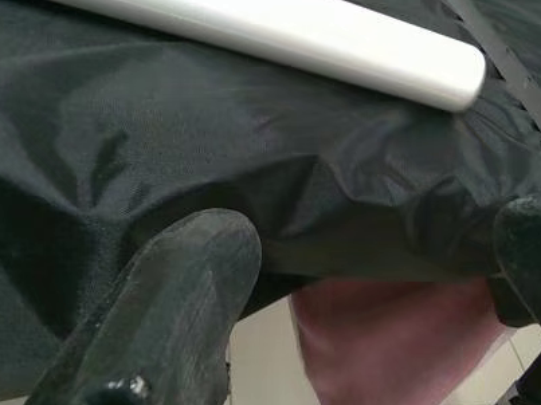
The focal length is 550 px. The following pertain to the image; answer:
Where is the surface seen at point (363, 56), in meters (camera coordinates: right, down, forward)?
(0.032, -0.051, 0.183)

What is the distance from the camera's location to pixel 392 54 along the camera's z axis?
18.5cm

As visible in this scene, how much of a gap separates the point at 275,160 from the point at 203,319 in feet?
0.27

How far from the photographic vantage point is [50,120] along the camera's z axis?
14.0 cm

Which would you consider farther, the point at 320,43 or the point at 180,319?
the point at 320,43

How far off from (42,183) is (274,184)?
0.06m

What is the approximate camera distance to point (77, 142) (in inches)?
5.49

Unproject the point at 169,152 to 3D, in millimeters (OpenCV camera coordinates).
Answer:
(-26, -14, 146)

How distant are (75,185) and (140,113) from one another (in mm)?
26

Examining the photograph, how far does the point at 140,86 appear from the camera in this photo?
15.4cm

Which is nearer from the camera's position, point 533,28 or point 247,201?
point 247,201

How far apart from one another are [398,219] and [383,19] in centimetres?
7.4

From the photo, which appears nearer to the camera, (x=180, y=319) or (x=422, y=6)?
(x=180, y=319)

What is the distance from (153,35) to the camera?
17.5 cm

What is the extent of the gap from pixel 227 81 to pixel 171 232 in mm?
94

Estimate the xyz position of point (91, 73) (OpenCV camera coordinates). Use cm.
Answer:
(-4.8, -3.5, 15.0)

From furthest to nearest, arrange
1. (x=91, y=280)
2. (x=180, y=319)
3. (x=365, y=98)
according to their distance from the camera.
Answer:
1. (x=365, y=98)
2. (x=91, y=280)
3. (x=180, y=319)

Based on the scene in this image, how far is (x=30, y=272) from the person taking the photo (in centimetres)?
14.0

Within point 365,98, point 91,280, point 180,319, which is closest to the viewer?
point 180,319

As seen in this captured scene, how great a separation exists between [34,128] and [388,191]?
0.323 ft

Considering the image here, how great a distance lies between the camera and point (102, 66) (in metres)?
0.15

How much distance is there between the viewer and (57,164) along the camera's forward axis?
13.6 cm

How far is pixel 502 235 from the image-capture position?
0.317 feet
